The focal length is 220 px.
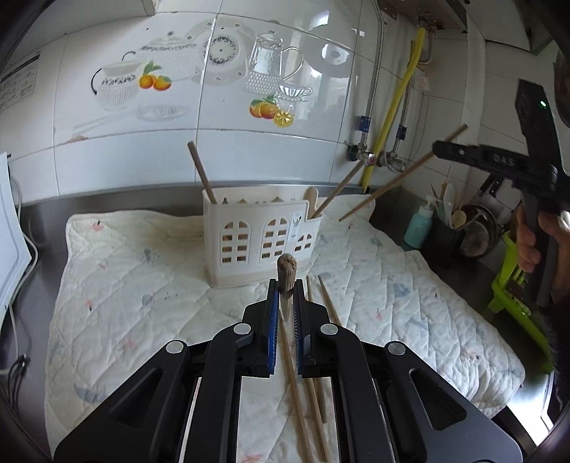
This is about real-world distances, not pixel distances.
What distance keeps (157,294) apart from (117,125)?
0.313m

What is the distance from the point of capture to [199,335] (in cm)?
24.4

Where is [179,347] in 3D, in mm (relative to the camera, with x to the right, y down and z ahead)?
(-40, 43, 65)

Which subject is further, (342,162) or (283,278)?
(342,162)

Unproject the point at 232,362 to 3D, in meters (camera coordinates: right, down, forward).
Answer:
(-0.018, 0.043, 0.061)

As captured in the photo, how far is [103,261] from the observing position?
0.994 ft

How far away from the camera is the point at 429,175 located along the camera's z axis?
585 millimetres

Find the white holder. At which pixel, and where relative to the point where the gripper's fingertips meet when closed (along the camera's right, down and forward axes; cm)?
[262, 235], offset (-3.6, -2.7, 18.5)

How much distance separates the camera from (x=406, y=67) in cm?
45.6

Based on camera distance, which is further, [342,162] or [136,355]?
[342,162]

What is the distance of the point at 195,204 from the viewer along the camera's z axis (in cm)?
40.9

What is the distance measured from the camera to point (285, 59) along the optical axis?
1.148 feet

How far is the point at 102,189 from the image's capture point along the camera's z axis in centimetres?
31.9

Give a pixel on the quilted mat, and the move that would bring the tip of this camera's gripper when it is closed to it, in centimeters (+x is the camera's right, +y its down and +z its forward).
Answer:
[125,285], offset (-26.2, 5.4, 14.6)

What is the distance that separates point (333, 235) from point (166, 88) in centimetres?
49.9

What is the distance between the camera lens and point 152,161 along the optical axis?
0.349m

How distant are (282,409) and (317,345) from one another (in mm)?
184

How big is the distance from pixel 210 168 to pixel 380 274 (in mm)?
412

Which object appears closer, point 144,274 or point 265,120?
point 144,274

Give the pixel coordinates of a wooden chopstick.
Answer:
[287, 272]
